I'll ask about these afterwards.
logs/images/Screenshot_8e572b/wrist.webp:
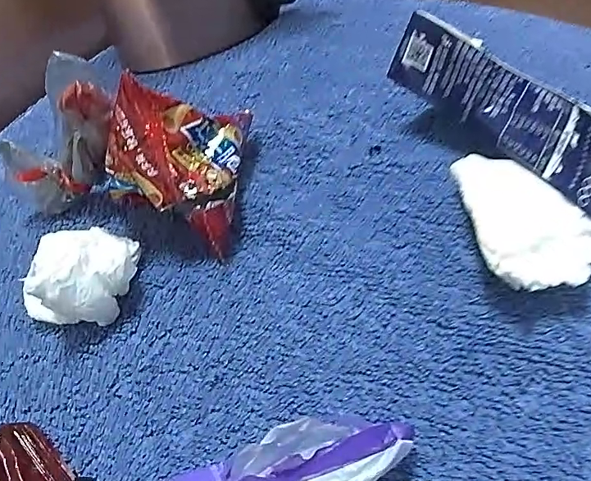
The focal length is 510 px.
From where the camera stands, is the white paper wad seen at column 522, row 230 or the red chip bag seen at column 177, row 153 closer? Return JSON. {"value": "white paper wad"}
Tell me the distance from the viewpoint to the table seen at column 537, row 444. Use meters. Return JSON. {"value_m": 0.126}
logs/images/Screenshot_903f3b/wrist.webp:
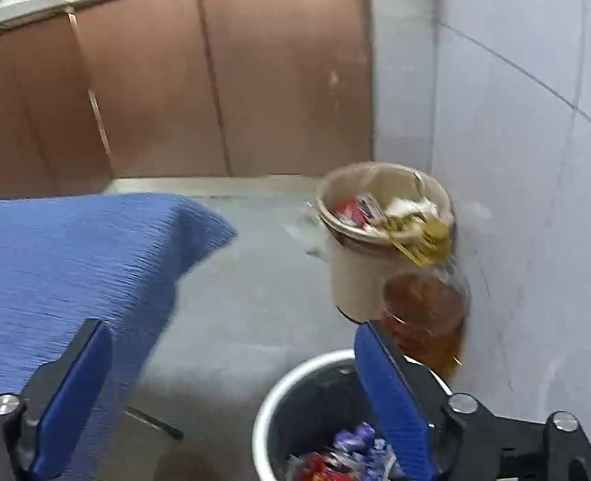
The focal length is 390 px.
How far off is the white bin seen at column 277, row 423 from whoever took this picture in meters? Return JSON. {"value_m": 0.453}
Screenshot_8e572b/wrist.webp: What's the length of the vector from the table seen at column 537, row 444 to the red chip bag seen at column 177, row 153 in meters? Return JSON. {"value_m": 0.178}
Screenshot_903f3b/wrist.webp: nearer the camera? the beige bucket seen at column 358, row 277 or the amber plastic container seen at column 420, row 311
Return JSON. {"value": "amber plastic container"}
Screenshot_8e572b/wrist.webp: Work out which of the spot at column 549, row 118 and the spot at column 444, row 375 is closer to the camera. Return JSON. {"value": "spot at column 444, row 375"}
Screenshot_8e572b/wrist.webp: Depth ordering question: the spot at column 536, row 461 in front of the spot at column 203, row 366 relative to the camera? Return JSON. {"value": true}
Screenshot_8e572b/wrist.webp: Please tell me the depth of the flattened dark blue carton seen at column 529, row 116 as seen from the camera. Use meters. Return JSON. {"value_m": 0.192}
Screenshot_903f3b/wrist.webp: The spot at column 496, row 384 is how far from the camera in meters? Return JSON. {"value_m": 0.447}
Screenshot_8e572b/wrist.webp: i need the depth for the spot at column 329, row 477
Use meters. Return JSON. {"value_m": 0.121}
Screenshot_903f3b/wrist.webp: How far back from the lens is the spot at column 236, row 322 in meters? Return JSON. {"value_m": 0.903}
